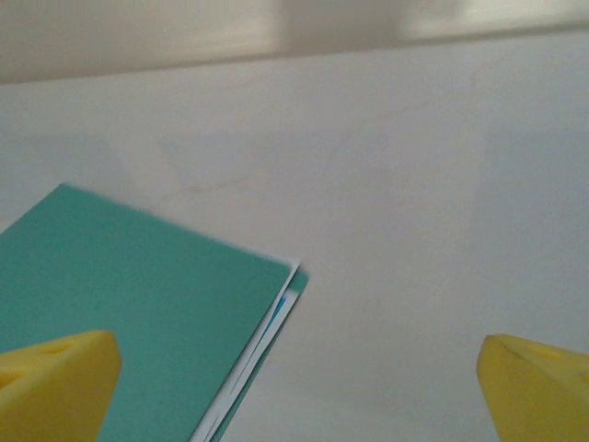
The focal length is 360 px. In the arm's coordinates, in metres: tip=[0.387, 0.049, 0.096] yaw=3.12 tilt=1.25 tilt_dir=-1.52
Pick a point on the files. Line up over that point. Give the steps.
Files: pixel (277, 308)
Going straight down, the gripper lands at: (338, 434)
Gap right in the image ≈ -0.029 m
Gap up in the image ≈ 0.062 m
Image right, in the arm's axes = (cos(yaw), sin(yaw)) = (cos(3.12), sin(3.12)) = (-1.000, 0.022)
Image up, in the arm's axes = (-sin(yaw), cos(yaw)) = (-0.022, -1.000)
Move = gap right × image right + gap up × image up = -0.029 × (-1.000, 0.022) + 0.062 × (-0.022, -1.000) = (0.028, -0.063) m
Goal = tip + move = (0.387, 0.049) + (0.028, -0.063) = (0.415, -0.014) m
Distance to move = √(0.028² + (-0.063)²) = 0.069 m
Lined up before the move (within 0.02 m)? 0.069 ≥ 0.02, so no
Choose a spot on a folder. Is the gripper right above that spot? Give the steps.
Folder: pixel (139, 314)
Going straight down, the gripper lands at: (338, 434)
Gap right in the image ≈ -0.117 m
Gap up in the image ≈ 0.070 m
Image right, in the arm's axes = (cos(yaw), sin(yaw)) = (cos(3.12), sin(3.12)) = (-1.000, 0.022)
Image up, in the arm's axes = (-sin(yaw), cos(yaw)) = (-0.022, -1.000)
Move = gap right × image right + gap up × image up = -0.117 × (-1.000, 0.022) + 0.070 × (-0.022, -1.000) = (0.115, -0.073) m
Goal = tip + move = (0.387, 0.049) + (0.115, -0.073) = (0.502, -0.024) m
Distance to move = √(0.115² + (-0.073)²) = 0.136 m
Lined up (within 0.02 m)? 0.136 ≥ 0.02, so no
